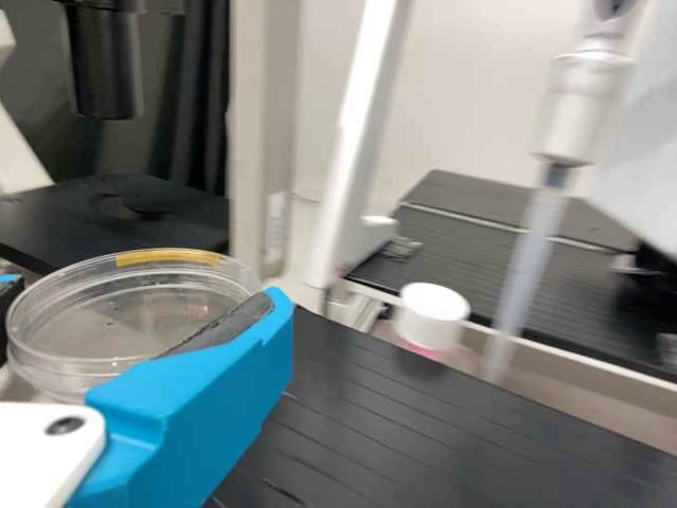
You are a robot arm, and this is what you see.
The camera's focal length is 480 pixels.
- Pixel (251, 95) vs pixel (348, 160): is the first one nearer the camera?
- yes
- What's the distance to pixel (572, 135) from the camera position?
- approximately 10.2 inches
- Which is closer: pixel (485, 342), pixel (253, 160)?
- pixel (253, 160)
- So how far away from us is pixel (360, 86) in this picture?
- approximately 12.4 inches
